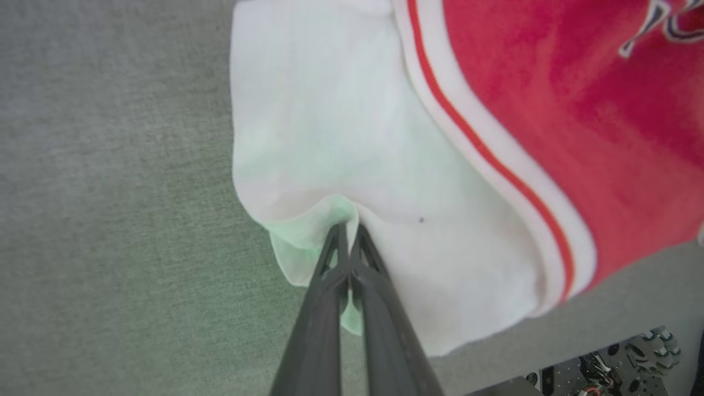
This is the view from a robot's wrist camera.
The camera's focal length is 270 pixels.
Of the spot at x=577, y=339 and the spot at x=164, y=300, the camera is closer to the spot at x=164, y=300.
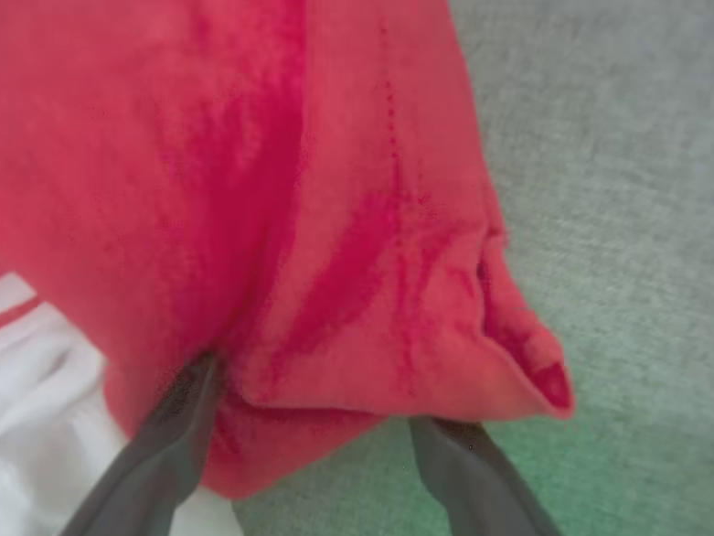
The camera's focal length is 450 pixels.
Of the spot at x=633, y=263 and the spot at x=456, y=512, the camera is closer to the spot at x=456, y=512.
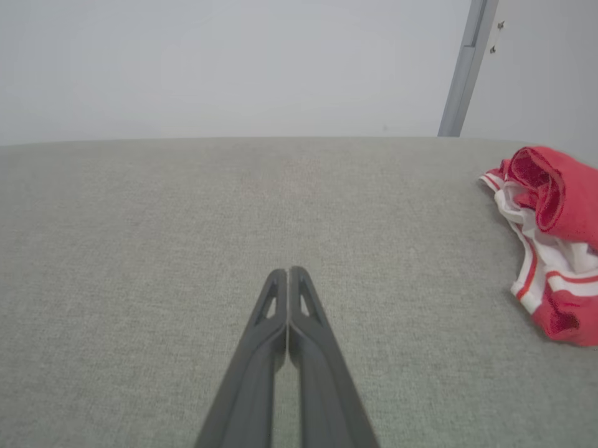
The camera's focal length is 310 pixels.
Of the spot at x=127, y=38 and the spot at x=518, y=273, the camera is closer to the spot at x=518, y=273.
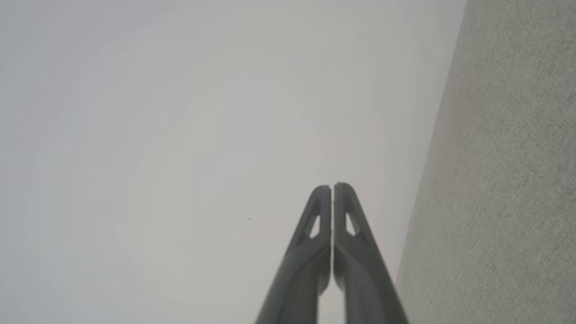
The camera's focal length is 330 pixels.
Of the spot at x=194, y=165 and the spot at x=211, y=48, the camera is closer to the spot at x=211, y=48.
